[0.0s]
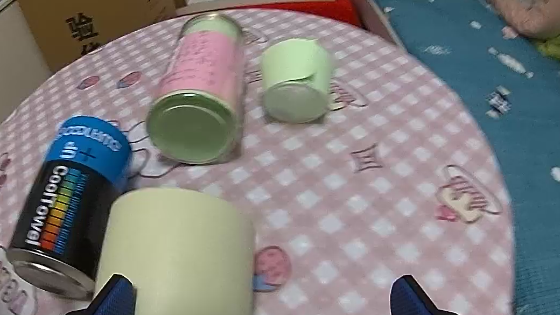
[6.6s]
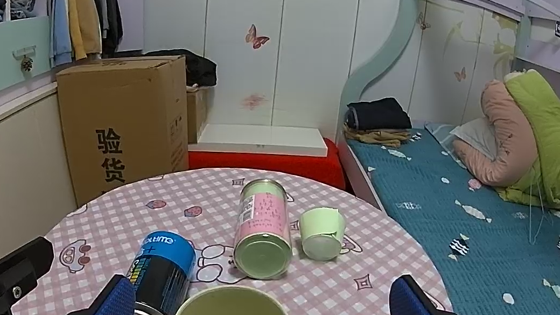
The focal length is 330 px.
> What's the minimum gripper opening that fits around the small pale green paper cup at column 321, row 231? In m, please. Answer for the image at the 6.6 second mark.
approximately 0.055 m
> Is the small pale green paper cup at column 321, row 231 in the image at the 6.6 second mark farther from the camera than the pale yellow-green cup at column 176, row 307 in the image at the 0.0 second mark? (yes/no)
yes
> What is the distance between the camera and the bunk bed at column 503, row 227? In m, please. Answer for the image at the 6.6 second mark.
approximately 0.981 m
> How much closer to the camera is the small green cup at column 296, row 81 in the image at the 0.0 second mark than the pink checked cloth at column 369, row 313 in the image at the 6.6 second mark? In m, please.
0.112 m
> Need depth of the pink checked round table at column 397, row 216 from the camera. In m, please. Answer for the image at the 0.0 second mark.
approximately 0.207 m
